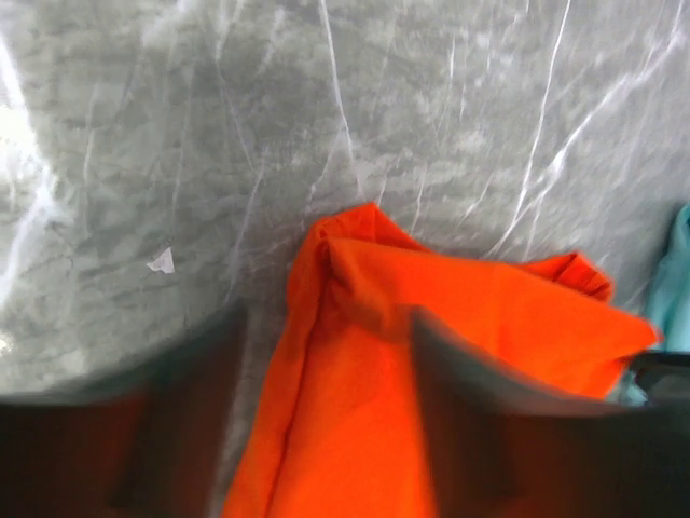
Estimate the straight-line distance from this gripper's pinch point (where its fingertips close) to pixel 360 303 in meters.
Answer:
0.013

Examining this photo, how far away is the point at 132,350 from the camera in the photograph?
159mm

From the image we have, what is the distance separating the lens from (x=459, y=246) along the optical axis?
234 millimetres

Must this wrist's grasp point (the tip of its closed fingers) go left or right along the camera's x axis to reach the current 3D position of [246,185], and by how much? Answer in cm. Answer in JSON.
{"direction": "left", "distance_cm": 3.2}

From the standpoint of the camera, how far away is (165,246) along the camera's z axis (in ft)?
0.511

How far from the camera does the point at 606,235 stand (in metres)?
0.311

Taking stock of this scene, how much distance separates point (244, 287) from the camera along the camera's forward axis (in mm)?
176

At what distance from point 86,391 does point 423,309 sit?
0.123 m

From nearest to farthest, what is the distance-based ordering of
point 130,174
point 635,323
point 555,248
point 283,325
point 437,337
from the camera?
point 437,337
point 130,174
point 283,325
point 635,323
point 555,248

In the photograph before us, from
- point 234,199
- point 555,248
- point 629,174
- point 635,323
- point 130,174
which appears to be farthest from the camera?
point 629,174

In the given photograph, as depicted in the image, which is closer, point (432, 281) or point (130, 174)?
point (130, 174)

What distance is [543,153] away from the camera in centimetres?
25.1

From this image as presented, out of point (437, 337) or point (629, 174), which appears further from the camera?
point (629, 174)

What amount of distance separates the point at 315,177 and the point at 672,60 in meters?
0.290

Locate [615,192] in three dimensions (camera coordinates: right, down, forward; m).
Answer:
(0.196, -0.050, 0.302)

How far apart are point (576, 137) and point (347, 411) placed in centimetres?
21.9

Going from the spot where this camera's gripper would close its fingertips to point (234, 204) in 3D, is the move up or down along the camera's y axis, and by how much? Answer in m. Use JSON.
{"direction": "up", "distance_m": 0.040}

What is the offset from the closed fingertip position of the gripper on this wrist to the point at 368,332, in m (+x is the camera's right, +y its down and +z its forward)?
(0.016, 0.010, 0.015)

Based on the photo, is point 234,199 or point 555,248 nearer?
point 234,199

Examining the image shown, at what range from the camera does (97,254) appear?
145mm

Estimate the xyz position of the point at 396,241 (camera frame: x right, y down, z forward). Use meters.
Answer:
(0.025, -0.010, 0.202)

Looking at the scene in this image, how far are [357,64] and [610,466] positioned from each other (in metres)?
0.175

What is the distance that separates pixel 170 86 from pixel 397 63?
9.7 centimetres

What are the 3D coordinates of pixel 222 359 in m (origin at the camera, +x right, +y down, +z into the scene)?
(-0.029, 0.024, 0.102)

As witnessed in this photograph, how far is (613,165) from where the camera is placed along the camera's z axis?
292mm

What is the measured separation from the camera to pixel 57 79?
127 millimetres
